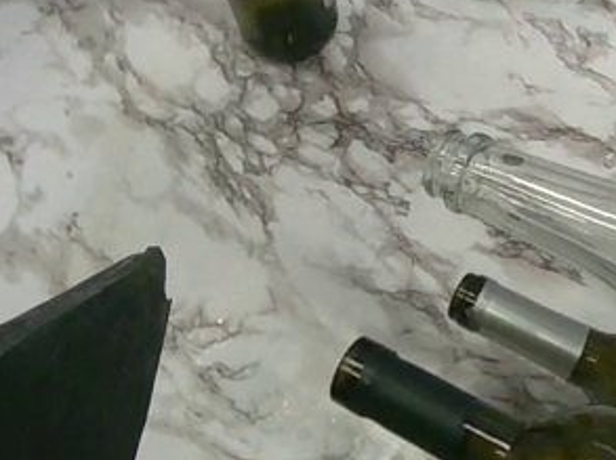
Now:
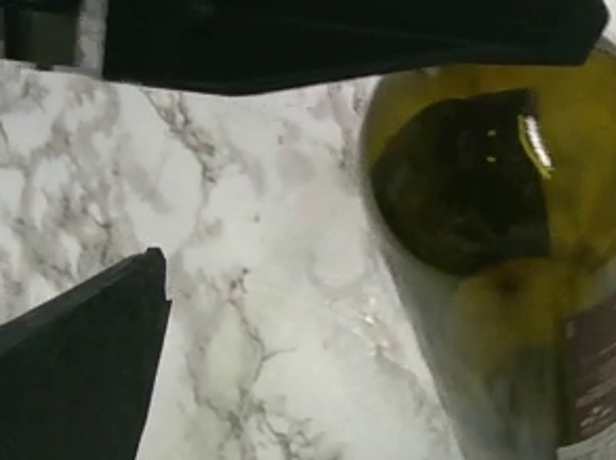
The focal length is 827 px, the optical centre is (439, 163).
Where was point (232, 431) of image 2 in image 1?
hidden
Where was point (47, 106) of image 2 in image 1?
out of view
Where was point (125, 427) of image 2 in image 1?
on the gripper
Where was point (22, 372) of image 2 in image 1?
on the gripper
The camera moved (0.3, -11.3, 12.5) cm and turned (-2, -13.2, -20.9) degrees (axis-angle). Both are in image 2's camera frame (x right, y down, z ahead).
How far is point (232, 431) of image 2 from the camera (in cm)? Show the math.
In image 1: hidden, so can't triangulate
Estimated depth ≈ 42.6 cm
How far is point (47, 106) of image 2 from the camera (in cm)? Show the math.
In image 1: out of view, so can't triangulate
Estimated depth ≈ 53.5 cm
